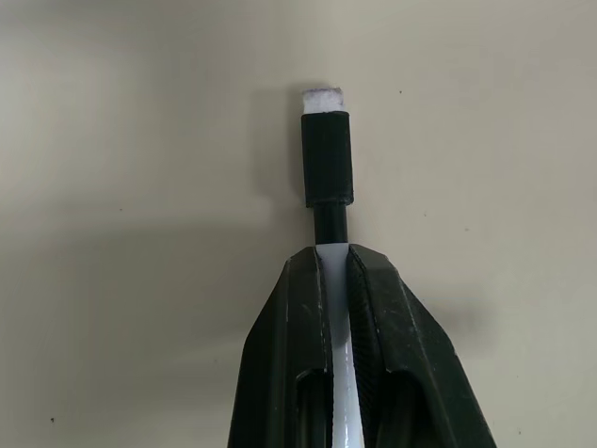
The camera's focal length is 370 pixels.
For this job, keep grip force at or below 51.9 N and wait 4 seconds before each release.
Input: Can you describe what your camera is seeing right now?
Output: Two dark gripper jaws hold a slim white and black pen-like object with a whitish tip over a plain, pale surface.
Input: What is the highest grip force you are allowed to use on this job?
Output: 51.9 N
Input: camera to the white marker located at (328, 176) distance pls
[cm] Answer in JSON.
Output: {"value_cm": 9.2}
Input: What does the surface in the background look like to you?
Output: It is a plain, pale beige or off-white surface with a few tiny dark specks and soft shadows.
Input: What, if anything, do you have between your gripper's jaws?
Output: A white and black marker-like pen
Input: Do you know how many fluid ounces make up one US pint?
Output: One US pint is 16 US fluid ounces.
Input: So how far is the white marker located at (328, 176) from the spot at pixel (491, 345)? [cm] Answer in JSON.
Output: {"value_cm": 6.6}
